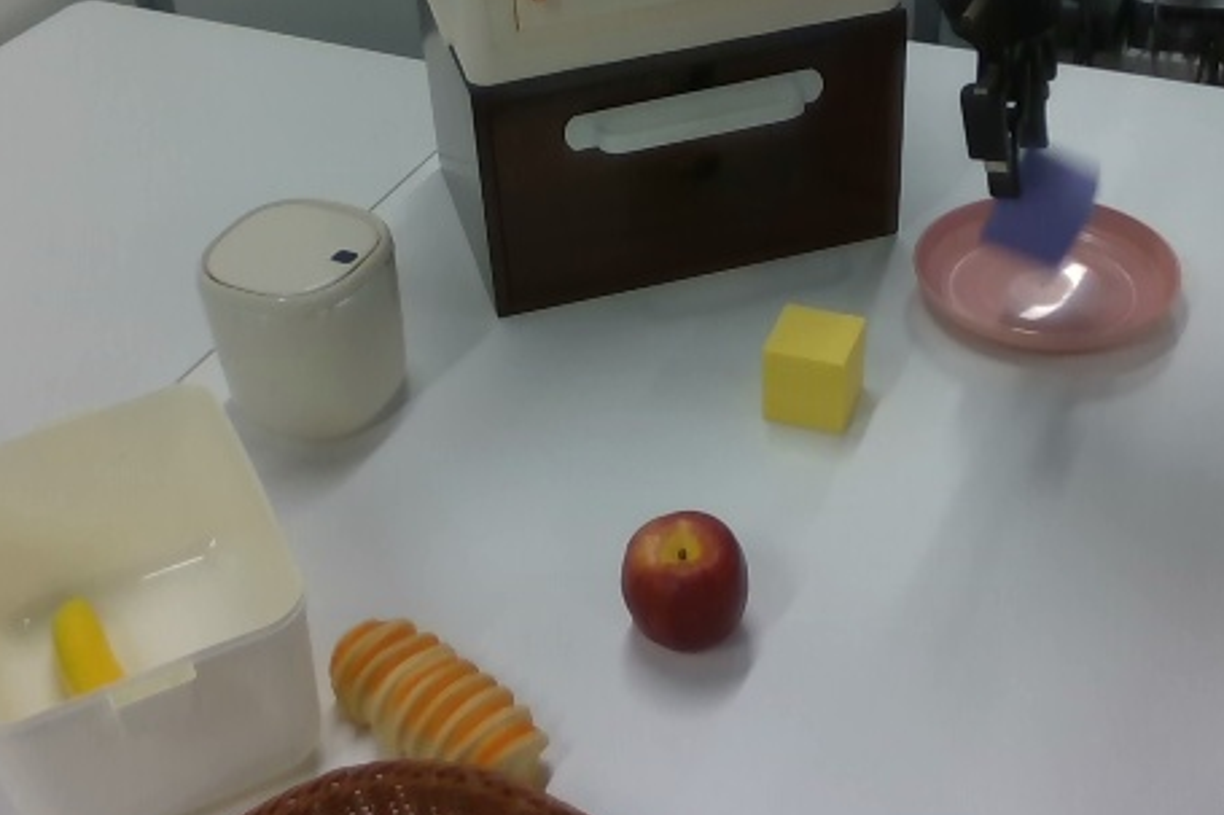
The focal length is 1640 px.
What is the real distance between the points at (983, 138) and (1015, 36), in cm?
8.1
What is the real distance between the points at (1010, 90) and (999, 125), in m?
0.036
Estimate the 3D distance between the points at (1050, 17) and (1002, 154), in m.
0.099
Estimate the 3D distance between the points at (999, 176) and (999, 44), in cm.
10.1
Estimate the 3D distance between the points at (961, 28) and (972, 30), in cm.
1.0
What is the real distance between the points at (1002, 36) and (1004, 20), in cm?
1.3
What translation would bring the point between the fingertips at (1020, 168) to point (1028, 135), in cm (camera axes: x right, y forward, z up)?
1.2, 2.1, 2.5
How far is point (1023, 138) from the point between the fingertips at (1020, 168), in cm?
3.5
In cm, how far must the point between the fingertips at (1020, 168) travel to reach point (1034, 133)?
3.5
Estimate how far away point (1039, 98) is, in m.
1.214
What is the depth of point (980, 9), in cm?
111.6
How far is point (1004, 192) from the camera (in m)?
1.175
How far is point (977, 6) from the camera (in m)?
1.116
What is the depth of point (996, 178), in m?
1.171
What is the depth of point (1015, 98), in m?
1.155
